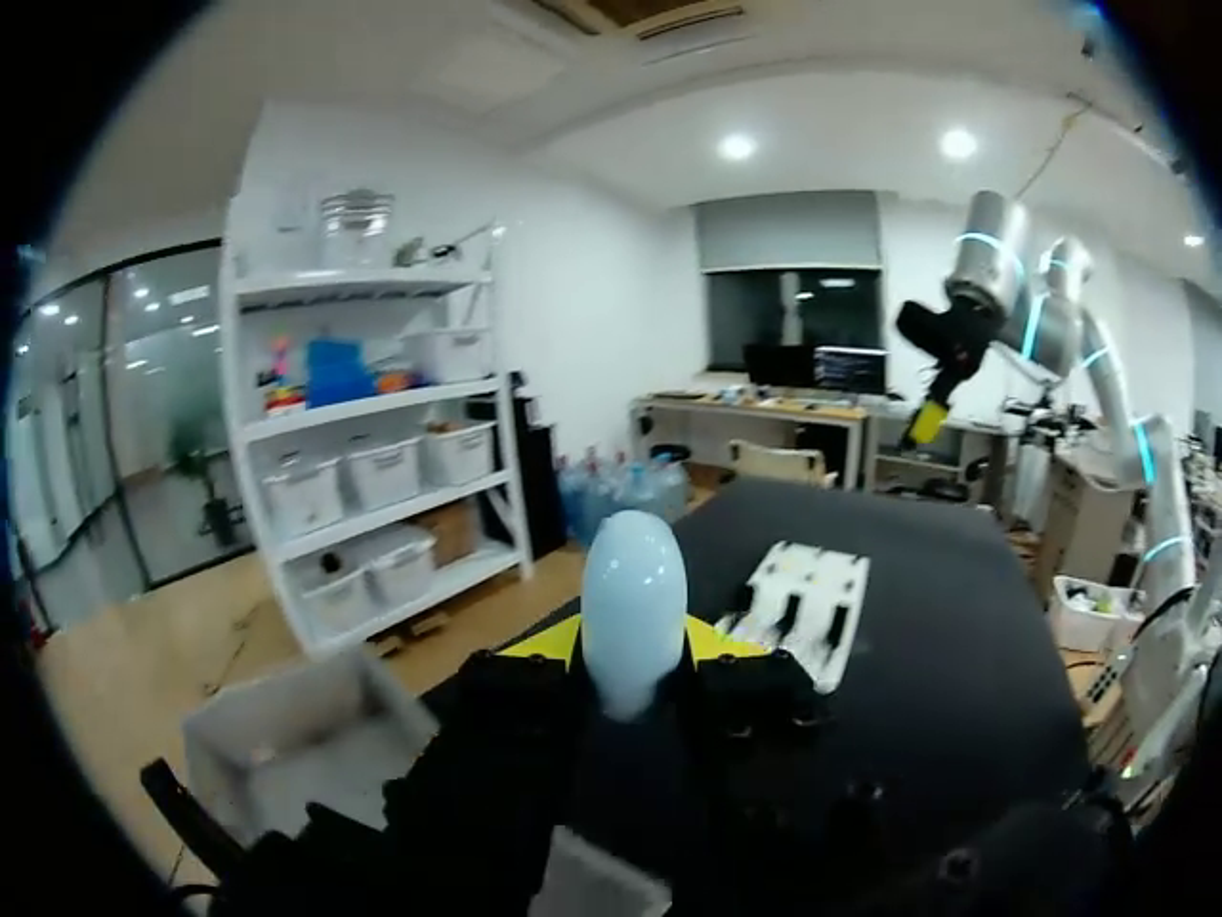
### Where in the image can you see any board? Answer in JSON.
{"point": [812, 591]}

